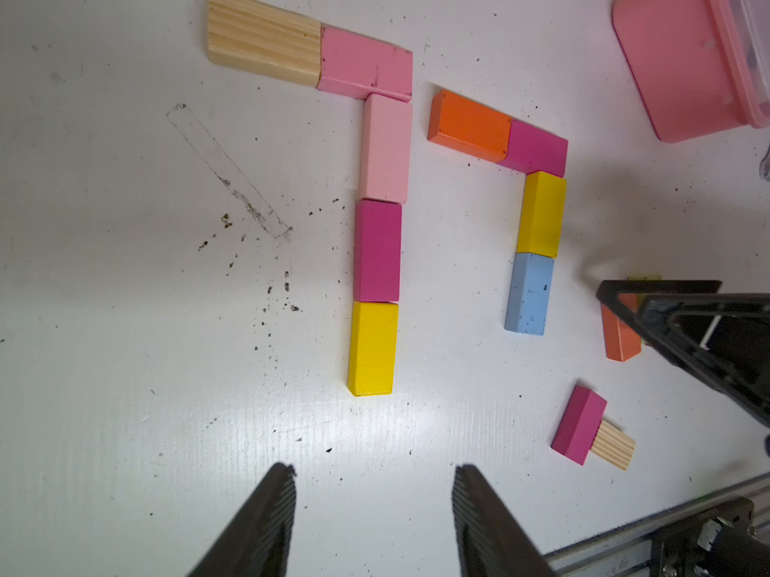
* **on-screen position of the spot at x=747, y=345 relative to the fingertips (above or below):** Above.
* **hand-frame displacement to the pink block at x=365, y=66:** Left 0.2 in, up 4.5 in, forward 7.0 in.
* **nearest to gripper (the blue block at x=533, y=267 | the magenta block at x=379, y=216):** The magenta block.
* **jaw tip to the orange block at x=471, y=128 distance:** 8.7 in.
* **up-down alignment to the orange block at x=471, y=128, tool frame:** Up 3.2 in.
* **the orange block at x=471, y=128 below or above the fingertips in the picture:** Above.
